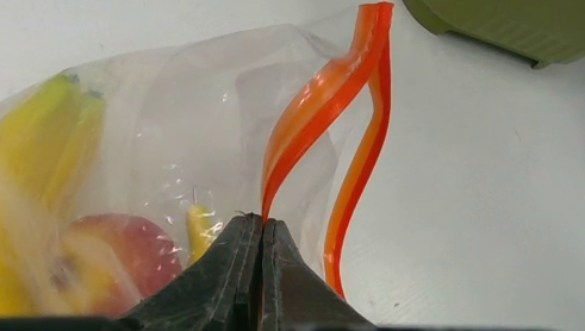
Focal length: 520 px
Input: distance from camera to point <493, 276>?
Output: 0.46 metres
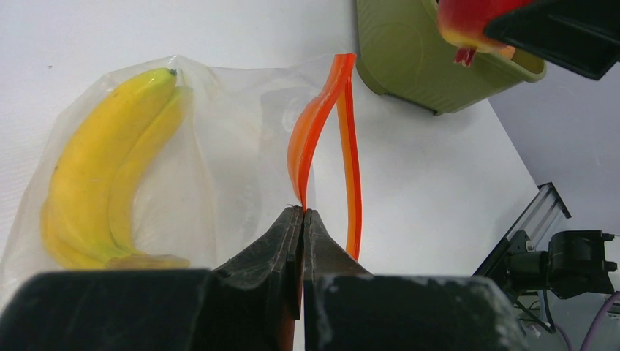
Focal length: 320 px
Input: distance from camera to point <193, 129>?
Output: 0.35 metres
